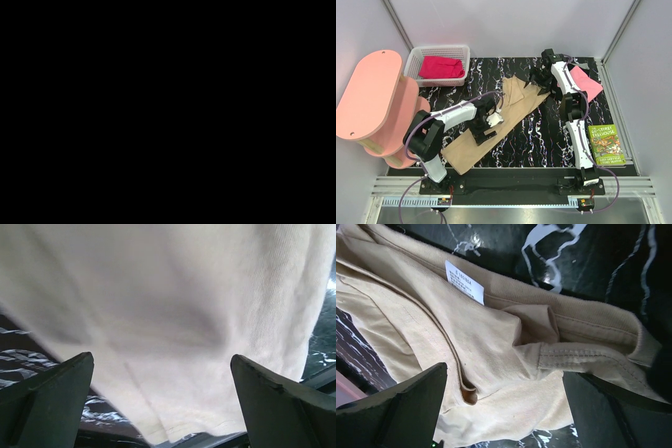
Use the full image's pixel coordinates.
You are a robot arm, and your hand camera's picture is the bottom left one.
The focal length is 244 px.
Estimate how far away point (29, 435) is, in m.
0.079
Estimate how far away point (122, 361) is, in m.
0.181
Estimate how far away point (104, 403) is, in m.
0.238
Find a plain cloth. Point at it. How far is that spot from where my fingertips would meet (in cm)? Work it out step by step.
Where the fingertips would meet: at (162, 359), depth ~ 14.9 cm
Plain cloth: at (170, 288), depth ~ 12.5 cm
Ahead = object depth - fingertip depth = 12.5 - 14.9 = -2.4 cm
Right of the fingertips ~ 0.5 cm
Down from the fingertips ~ -4.0 cm
Straight-line distance = sqrt(ahead**2 + right**2 + down**2) = sqrt((-2.4)**2 + 0.5**2 + (-4.0)**2) = 4.7 cm
